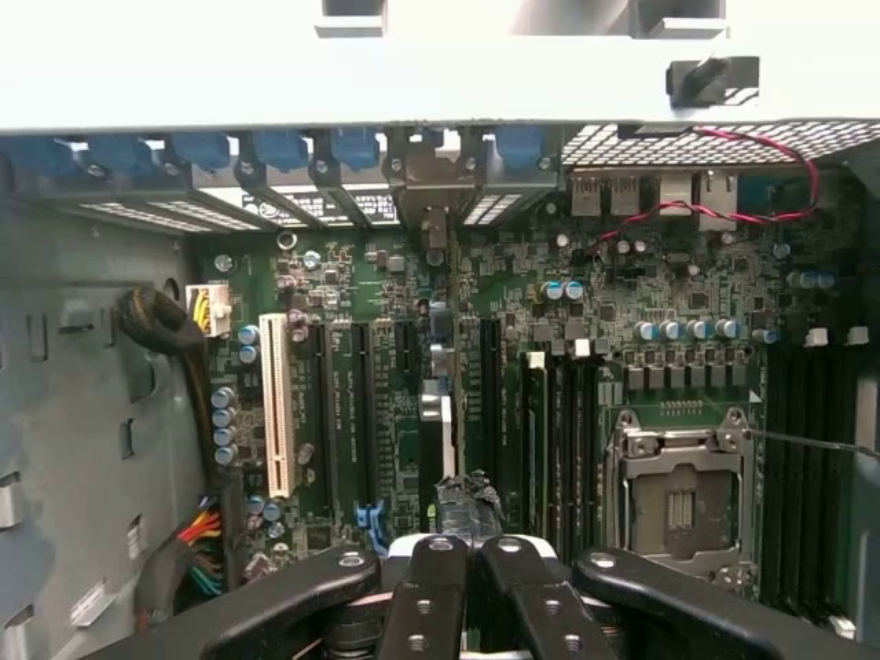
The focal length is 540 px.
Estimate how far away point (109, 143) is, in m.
0.133
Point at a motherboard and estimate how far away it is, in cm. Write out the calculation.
Pixel: (585, 371)
Edge pixels: (212, 386), (832, 386)
Size in pixels = 832 − 212 = 620 px
Actual size ≈ 30.6 cm
Distance = focal length × actual size / size in pixels = 540 × 30.6 / 620 = 26.7 cm
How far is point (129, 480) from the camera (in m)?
0.203
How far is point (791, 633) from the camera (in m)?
0.080
